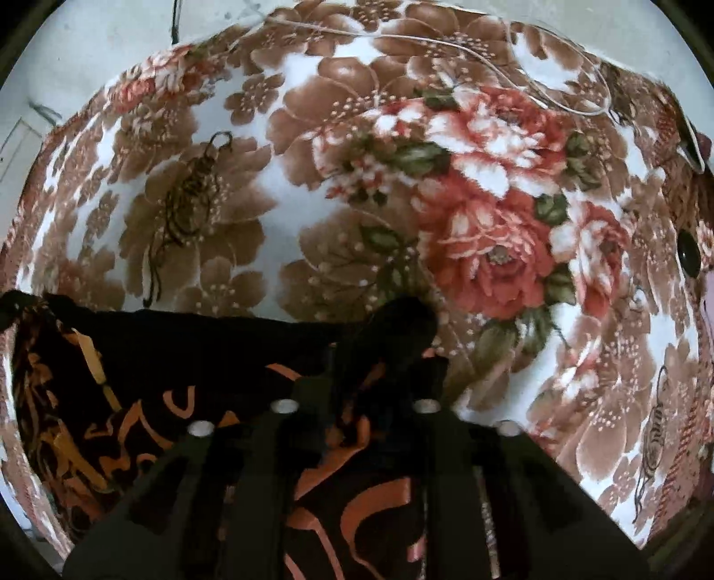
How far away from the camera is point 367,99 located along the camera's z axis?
24.3 cm

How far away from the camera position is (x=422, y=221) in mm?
222

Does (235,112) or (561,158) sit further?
(235,112)

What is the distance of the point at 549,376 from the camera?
0.17m

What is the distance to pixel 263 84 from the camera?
258 mm

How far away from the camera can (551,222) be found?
0.21 m

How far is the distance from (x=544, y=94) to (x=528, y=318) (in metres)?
0.31

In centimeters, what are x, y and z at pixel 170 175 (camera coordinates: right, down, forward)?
(-23.0, -13.9, 25.5)

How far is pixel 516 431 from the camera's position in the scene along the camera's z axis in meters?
0.06

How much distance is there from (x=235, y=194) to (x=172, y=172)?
0.12 meters

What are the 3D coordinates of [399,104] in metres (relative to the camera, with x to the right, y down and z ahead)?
(0.043, -0.191, 0.233)

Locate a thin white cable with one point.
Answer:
(558, 103)

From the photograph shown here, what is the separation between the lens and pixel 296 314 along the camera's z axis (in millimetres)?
206

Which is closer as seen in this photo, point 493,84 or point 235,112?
point 493,84

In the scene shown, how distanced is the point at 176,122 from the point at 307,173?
25.5 centimetres

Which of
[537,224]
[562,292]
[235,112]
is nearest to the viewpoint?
[562,292]

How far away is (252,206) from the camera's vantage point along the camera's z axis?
0.23m

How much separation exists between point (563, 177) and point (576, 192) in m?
0.02

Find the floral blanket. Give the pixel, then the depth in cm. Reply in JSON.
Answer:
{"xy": [313, 201], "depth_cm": 23.2}
